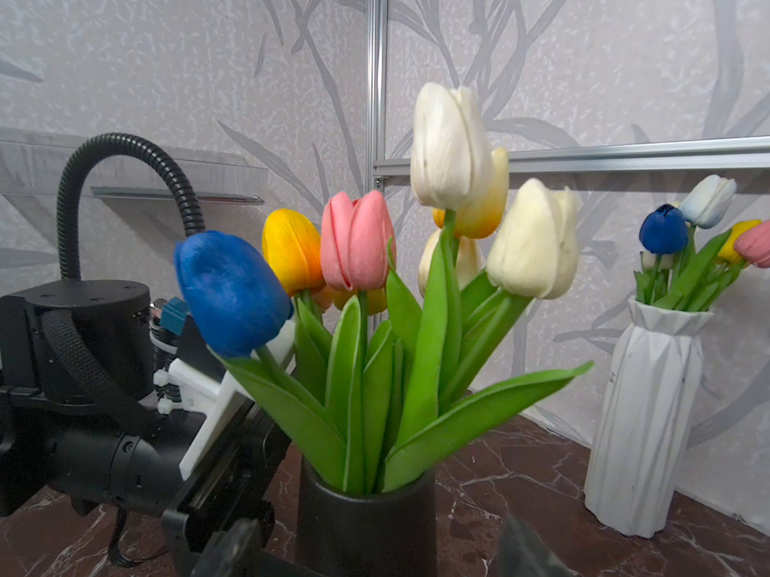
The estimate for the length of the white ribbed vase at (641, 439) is 9 inches.
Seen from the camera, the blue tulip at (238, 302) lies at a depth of 5 inches.
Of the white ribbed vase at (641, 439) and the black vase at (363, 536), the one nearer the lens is the black vase.
